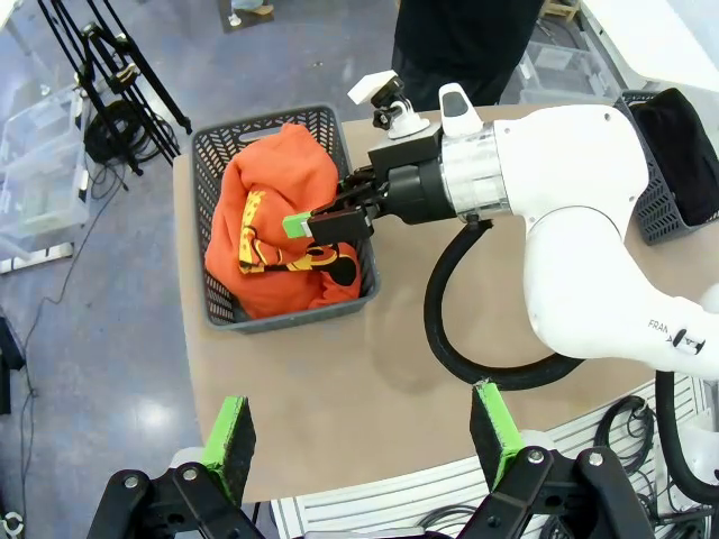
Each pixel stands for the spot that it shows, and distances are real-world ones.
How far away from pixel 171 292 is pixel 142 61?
0.889 m

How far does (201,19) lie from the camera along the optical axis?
1.927m

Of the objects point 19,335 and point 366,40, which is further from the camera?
point 366,40

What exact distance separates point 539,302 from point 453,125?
0.168 m

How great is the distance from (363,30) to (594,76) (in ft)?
4.462

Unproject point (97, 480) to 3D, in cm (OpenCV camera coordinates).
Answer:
(-105.8, 85.2, 124.2)

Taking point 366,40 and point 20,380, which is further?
point 366,40

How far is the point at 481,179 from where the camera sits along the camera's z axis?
1.041 ft

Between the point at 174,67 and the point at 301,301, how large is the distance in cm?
191.0

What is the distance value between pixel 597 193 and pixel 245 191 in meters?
0.373

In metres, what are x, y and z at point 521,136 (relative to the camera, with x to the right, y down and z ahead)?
(0.131, -0.107, 0.296)

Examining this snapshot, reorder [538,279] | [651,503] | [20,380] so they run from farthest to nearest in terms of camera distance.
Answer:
[20,380]
[651,503]
[538,279]

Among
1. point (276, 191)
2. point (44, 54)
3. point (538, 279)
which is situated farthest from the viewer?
point (44, 54)

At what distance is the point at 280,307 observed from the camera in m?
0.539

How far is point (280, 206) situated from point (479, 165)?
0.222 m

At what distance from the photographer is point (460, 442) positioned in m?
0.563

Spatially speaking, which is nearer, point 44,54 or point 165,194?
point 165,194

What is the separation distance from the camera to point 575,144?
10.76 inches

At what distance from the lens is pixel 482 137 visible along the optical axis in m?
0.317

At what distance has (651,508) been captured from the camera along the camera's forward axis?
2.112 feet

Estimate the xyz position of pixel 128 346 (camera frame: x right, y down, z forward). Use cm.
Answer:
(-91.0, 30.3, 141.3)

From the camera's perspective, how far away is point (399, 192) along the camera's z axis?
1.153 feet

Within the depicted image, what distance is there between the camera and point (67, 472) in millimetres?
1236
